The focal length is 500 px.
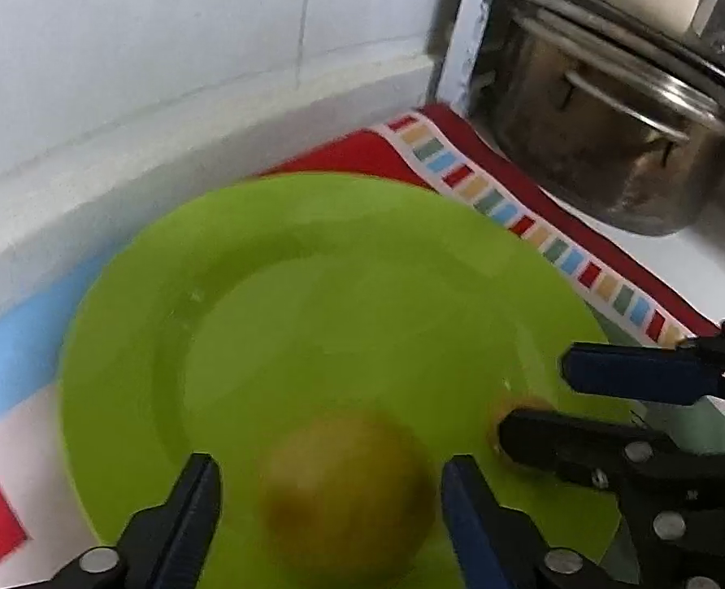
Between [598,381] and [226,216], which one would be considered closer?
[598,381]

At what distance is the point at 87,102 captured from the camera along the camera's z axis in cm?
16.9

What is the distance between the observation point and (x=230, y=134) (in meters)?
0.226

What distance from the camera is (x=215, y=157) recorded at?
0.226 metres

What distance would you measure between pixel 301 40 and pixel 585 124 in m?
0.174

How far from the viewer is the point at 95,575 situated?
0.062 metres

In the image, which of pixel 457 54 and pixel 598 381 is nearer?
pixel 598 381

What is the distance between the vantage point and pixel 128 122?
0.630 ft

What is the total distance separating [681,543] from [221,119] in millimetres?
239

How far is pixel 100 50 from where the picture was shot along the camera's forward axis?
0.524ft

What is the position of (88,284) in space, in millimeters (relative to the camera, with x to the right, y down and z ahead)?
(-114, -6, 186)

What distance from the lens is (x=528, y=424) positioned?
14.3 cm

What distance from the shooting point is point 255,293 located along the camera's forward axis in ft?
0.672

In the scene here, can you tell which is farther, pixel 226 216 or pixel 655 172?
pixel 655 172

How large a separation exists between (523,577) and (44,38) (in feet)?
0.688

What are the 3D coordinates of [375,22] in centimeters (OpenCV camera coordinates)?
(1.1, -17.2, 28.3)

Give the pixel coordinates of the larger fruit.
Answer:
[345, 498]

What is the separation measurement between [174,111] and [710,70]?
0.966ft
